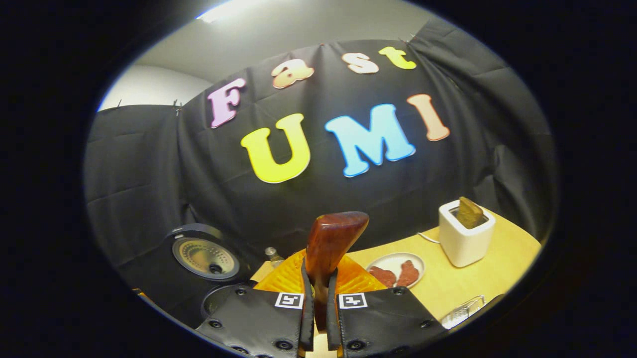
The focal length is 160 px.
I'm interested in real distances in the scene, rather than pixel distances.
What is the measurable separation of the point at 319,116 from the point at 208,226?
692mm

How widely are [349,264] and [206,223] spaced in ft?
3.224

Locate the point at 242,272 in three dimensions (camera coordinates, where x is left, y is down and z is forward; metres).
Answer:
(0.206, 0.276, 0.329)

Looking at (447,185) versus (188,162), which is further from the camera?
(188,162)

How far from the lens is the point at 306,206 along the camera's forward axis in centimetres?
74.3

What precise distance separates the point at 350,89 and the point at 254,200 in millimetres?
829

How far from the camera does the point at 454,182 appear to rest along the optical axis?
0.643 m

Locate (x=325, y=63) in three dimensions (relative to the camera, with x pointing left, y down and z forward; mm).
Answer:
(-41, -808, 688)

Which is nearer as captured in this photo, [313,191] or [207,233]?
[207,233]

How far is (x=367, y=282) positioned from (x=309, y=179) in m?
0.664

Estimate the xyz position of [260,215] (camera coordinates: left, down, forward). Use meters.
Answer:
(0.298, 0.187, 0.754)

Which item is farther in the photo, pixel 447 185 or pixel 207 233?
pixel 447 185

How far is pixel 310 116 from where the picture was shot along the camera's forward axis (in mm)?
717

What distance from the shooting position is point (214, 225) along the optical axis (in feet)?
2.486

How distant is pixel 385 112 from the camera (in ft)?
2.206

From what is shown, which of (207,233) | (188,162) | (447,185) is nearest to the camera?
(207,233)

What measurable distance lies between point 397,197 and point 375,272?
42.3 centimetres

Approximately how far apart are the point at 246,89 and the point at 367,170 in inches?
35.44

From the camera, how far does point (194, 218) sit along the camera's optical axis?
2.420 ft

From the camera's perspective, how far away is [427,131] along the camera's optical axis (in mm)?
647

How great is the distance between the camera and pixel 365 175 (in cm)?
71.1

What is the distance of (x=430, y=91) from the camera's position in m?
0.615

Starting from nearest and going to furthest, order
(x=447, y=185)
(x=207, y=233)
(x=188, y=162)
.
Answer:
(x=207, y=233)
(x=447, y=185)
(x=188, y=162)
